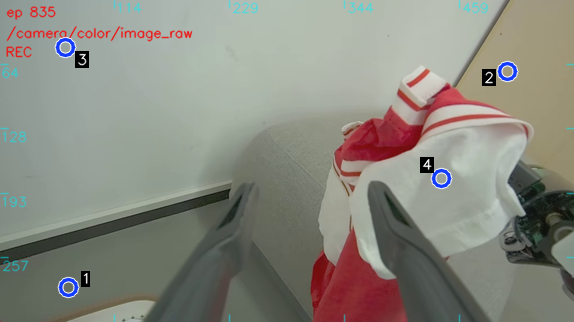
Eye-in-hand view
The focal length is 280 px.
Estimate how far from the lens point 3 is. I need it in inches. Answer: 16.4
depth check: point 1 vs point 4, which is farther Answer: point 1
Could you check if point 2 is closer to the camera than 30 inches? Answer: No
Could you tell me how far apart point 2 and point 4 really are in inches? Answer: 50.4
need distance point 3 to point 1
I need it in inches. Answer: 18.5
